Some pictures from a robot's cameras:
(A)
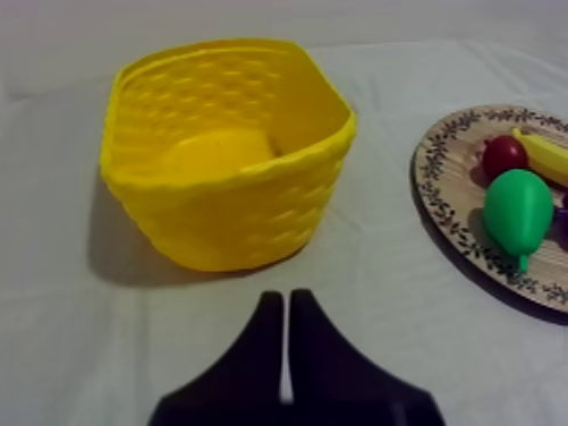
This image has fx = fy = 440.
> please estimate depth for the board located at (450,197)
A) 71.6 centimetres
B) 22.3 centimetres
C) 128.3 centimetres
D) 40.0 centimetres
D)
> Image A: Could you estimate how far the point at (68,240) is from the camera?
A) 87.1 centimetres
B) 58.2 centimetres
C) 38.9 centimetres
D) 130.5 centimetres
C)
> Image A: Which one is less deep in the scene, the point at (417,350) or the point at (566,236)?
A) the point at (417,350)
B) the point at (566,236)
A)
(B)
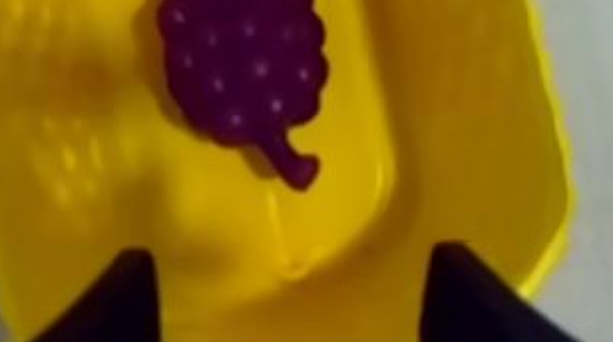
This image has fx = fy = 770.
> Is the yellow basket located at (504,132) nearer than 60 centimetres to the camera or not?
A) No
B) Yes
B)
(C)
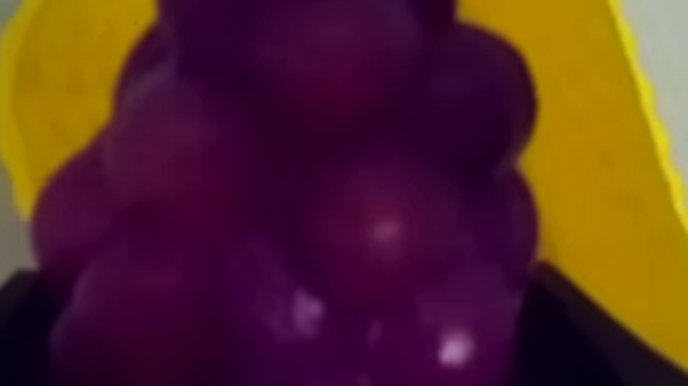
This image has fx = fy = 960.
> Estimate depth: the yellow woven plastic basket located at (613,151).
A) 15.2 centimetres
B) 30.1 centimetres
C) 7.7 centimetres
B)
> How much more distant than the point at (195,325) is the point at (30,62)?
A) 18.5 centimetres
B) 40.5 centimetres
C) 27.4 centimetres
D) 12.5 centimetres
A)
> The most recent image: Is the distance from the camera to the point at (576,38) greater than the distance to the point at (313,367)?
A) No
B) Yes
B)
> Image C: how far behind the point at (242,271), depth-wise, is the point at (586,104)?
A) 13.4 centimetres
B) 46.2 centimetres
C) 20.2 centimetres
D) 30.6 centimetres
C)
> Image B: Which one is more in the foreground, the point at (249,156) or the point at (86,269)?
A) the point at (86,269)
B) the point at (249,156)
A)
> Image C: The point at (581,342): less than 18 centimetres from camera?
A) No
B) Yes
B)
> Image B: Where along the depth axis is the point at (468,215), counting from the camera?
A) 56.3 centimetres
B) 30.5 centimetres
B)
